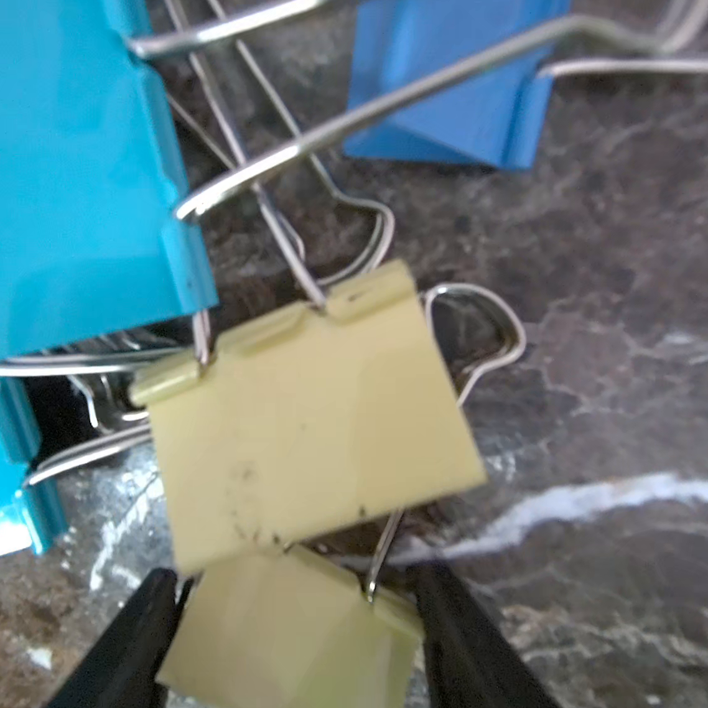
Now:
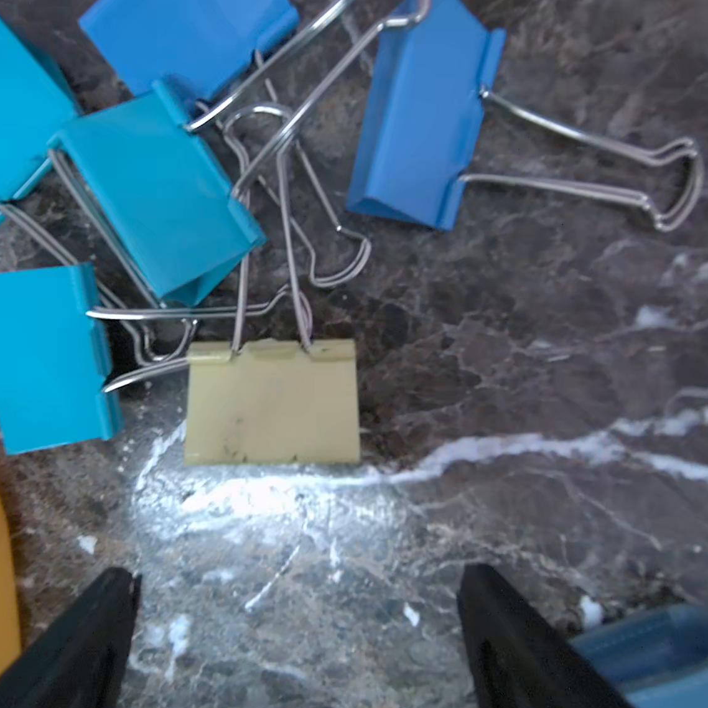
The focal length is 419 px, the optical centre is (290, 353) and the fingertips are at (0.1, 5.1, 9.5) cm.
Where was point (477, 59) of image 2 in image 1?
out of view
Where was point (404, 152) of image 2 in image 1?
[443, 37]
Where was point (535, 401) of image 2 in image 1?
[667, 426]
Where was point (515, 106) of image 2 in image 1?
out of view
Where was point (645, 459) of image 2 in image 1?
out of view
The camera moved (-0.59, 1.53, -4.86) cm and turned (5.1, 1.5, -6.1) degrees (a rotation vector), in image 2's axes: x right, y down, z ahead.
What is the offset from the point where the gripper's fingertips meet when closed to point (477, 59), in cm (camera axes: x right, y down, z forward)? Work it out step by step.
Match in image 1: out of view, so can't triangulate
Depth ≈ 11.4 cm
Right of the camera ≈ 5.1 cm
Down from the camera ≈ -7.5 cm
From the fingertips = (right, down, depth) - fingertips = (5.1, -7.5, 11.4) - (0.1, 5.1, 9.5) = (5.0, -12.6, 1.9) cm
If I closed now, would that point be between the fingertips? no
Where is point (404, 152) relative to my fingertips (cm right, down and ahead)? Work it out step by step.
Match in image 1: (443, 37)
Lens distortion: small
Corrected for the turn = (443, 37) rotated by (-5.1, -1.5, 6.1) degrees = (451, 110)
Disparity in x = 451 - 404 = 47 px
Pixels from centre = 451 - 290 = 161 px
Depth = (focal length · move right - pixels from centre · move ahead) / disparity = (419 · (-0.59) - 161 · (-4.86)) / 47 = (-247.21 - (-782.46)) / 47 = 535.25 / 47 = 11.4 cm
Right of the camera ≈ 3.1 cm
Down from the camera ≈ -5.1 cm
From the fingertips = (right, down, depth) - fingertips = (3.1, -5.1, 11.4) - (0.1, 5.1, 9.5) = (3.0, -10.2, 1.9) cm
If I closed now, would that point be between the fingertips? no
